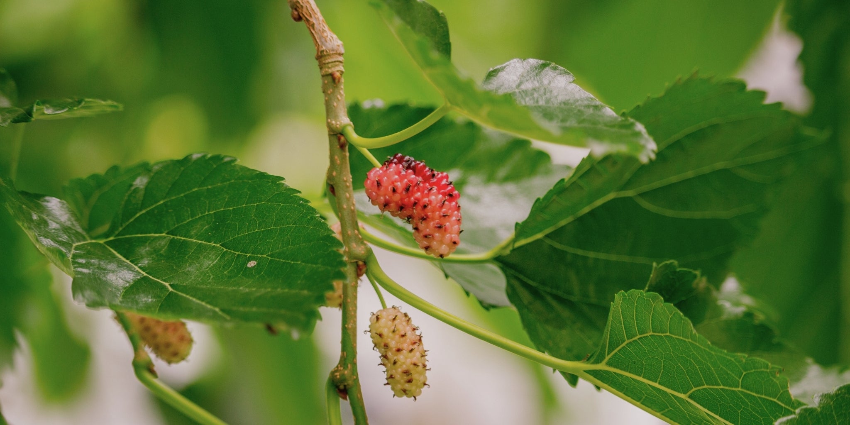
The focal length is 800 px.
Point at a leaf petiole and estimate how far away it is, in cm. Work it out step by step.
Pixel: (394, 135)
Edges: (349, 142), (450, 108)
Size in pixels = sqrt((450 - 349)**2 + (142 - 108)**2) = 107 px
True size ~ 2.1 cm
Distance from the camera = focal length * true size / size in pixels = 800 * 2.1 / 107 = 15.7 cm
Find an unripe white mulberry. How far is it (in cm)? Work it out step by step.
Pixel: (399, 351)
Edges: (385, 308), (415, 399)
Size in pixels = sqrt((415 - 385)**2 + (399 - 308)**2) = 96 px
True size ~ 2.0 cm
Distance from the camera = focal length * true size / size in pixels = 800 * 2.0 / 96 = 16.7 cm
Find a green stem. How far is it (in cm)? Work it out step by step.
Pixel: (467, 326)
Edges: (366, 273), (582, 375)
Size in pixels = sqrt((582 - 366)**2 + (375 - 273)**2) = 239 px
True size ~ 5.0 cm
Distance from the camera = focal length * true size / size in pixels = 800 * 5.0 / 239 = 16.7 cm
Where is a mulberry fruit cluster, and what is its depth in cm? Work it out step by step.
Pixel: (418, 201)
Edges: (382, 165), (459, 243)
Size in pixels = sqrt((459 - 382)**2 + (243 - 165)**2) = 110 px
True size ~ 2.3 cm
Distance from the camera = focal length * true size / size in pixels = 800 * 2.3 / 110 = 16.7 cm
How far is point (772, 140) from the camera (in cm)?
20.1
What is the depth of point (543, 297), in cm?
19.2
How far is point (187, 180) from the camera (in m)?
0.164
